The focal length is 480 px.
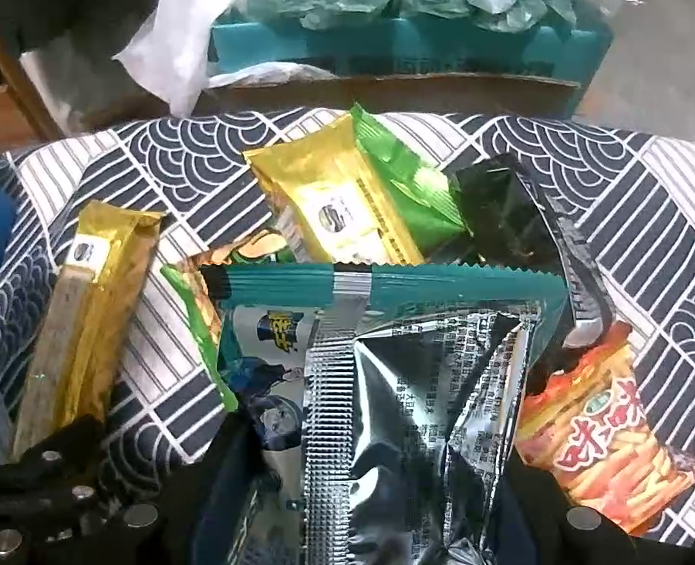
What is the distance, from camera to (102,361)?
0.20 metres

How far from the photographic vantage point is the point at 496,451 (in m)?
0.09

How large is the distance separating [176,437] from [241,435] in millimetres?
121

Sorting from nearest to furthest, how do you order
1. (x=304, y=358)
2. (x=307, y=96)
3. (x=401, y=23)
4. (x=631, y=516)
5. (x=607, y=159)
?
1. (x=304, y=358)
2. (x=631, y=516)
3. (x=607, y=159)
4. (x=401, y=23)
5. (x=307, y=96)

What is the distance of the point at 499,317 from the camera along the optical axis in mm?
100

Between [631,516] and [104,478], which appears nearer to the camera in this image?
[631,516]

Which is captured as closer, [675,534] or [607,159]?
[675,534]

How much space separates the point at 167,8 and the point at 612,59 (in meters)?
0.93

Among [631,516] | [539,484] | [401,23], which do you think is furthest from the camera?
[401,23]

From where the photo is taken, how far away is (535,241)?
0.17 m

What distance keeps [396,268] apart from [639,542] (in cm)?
8.5

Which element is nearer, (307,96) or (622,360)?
(622,360)

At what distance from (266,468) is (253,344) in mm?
30

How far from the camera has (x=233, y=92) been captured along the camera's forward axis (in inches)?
14.79

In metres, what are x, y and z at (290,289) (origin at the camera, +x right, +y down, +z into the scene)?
(-0.015, 0.002, 0.123)

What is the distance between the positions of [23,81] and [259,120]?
2.098 ft

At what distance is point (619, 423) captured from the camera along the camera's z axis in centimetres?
15.4

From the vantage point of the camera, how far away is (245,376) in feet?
0.36

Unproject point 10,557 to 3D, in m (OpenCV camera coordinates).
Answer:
(-0.058, 0.046, 0.056)

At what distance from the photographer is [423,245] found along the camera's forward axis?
0.20 meters

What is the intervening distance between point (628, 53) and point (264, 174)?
1077 mm

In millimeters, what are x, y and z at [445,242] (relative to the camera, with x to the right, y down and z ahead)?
(41, -17, 197)

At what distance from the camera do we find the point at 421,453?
0.09 m
